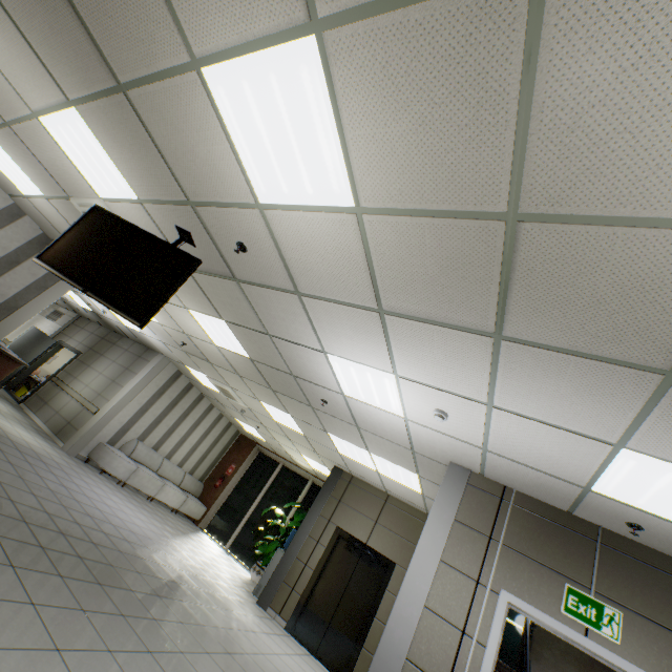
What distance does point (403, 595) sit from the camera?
152 inches

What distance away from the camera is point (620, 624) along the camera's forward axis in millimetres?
3287

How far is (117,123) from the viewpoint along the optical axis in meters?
3.12

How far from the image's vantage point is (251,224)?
3162mm

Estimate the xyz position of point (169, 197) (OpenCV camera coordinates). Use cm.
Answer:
(-177, -147, 357)

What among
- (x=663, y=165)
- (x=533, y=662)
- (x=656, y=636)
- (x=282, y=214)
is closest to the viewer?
(x=663, y=165)

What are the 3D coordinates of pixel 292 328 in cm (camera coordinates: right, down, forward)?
(-56, -10, 429)

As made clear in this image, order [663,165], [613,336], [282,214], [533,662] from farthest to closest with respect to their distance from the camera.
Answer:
[533,662] → [282,214] → [613,336] → [663,165]

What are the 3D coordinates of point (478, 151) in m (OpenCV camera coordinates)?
(0.73, -0.95, 1.72)

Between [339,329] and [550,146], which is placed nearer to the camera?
[550,146]

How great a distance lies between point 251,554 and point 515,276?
464 inches

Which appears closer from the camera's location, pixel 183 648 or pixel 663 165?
pixel 663 165

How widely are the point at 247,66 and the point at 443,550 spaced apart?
5051mm

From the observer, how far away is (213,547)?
981 centimetres

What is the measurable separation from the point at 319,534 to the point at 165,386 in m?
6.27

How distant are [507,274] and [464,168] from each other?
2.42ft

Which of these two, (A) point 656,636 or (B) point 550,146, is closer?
(B) point 550,146

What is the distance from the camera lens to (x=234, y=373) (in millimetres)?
7406

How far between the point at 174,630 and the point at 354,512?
4823mm

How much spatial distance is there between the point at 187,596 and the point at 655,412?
19.8 ft

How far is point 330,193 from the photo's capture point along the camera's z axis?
7.93 feet

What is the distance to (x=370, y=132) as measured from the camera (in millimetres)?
1945

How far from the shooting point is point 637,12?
1.16m
